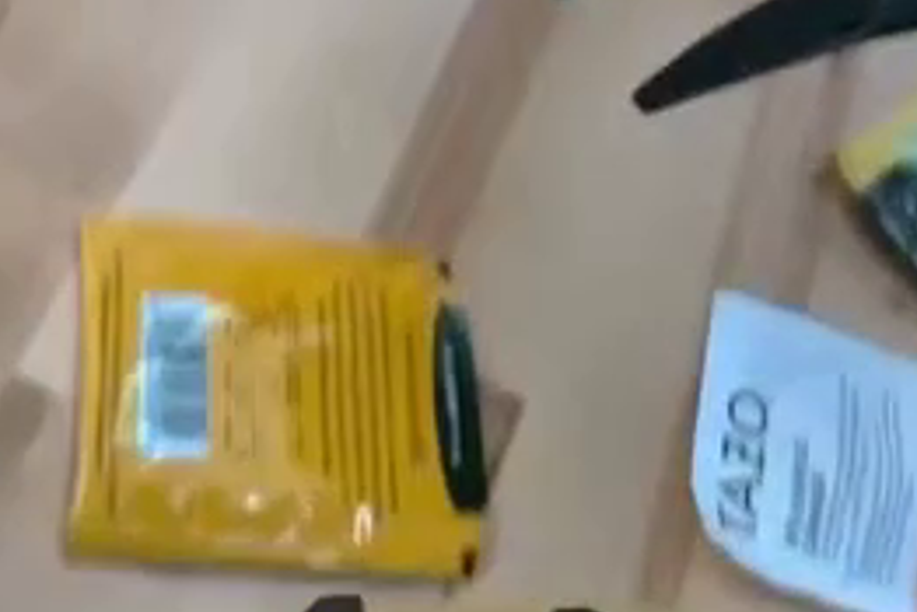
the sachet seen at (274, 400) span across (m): 0.084
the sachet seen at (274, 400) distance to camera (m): 0.203
